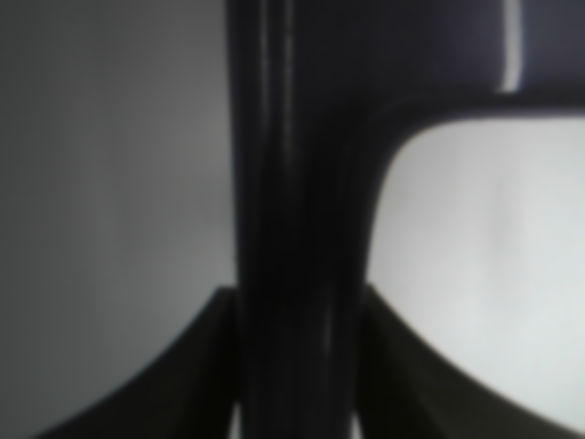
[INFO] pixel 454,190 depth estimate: 20.6 cm
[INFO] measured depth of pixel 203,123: 19.1 cm
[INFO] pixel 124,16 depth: 18.0 cm
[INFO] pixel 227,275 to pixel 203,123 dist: 7.0 cm
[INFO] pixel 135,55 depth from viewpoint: 18.3 cm
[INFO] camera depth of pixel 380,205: 20.5 cm
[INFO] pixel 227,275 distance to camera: 20.7 cm
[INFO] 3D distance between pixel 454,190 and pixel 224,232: 10.6 cm
